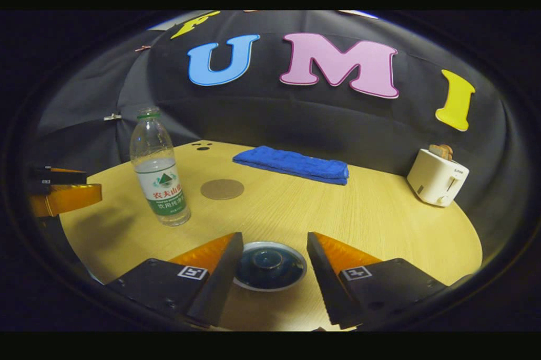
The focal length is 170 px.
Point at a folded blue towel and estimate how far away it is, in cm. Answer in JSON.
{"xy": [292, 164], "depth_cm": 52.0}
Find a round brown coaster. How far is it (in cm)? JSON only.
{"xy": [221, 189], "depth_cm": 38.0}
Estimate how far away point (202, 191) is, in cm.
36.2
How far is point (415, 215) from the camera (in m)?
0.324
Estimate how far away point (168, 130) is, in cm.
64.8
